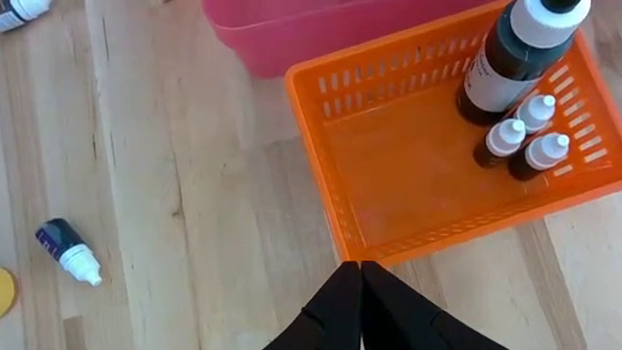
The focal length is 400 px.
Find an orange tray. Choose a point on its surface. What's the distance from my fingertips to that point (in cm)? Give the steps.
Where the fingertips would meet: pixel (368, 281), depth: about 10.9 cm
Orange tray: pixel (412, 200), depth: about 24.6 cm
Ahead = object depth - fingertip depth = 24.6 - 10.9 = 13.7 cm
Right of the fingertips: about 4.1 cm
Down from the fingertips: about -2.7 cm
Distance = sqrt(ahead^2 + right^2 + down^2) = sqrt(13.7^2 + 4.1^2 + (-2.7)^2) = 14.6 cm
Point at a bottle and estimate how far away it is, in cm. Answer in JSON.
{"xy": [528, 44], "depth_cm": 17.1}
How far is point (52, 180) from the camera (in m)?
0.263
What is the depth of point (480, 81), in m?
0.211
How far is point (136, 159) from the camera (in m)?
0.262
